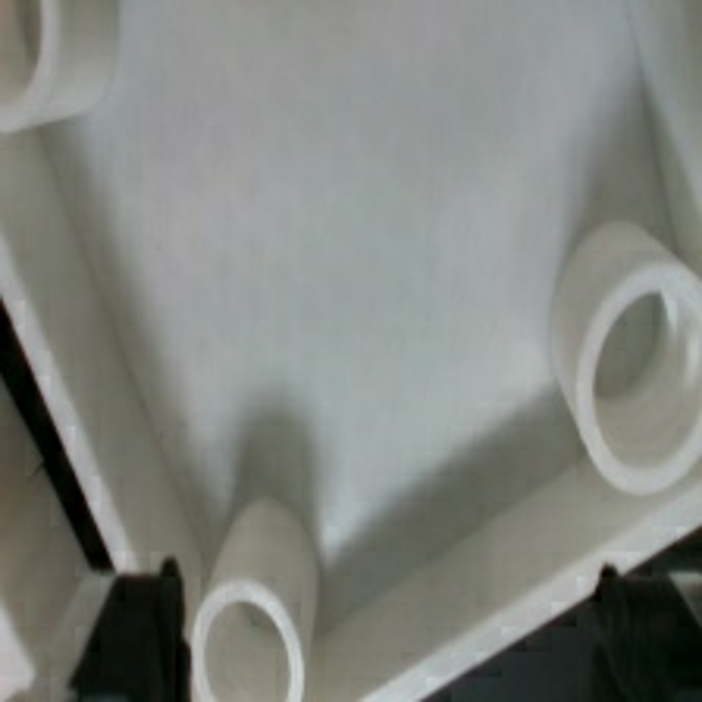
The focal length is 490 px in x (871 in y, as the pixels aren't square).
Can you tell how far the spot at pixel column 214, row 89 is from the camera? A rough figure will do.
about 6 in
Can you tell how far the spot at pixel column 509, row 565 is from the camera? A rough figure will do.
about 6 in
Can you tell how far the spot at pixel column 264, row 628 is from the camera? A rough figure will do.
about 7 in
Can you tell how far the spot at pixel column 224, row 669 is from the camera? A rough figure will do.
about 7 in
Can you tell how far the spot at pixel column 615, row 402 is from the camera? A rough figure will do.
about 6 in
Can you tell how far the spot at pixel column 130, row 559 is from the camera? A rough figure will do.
about 6 in
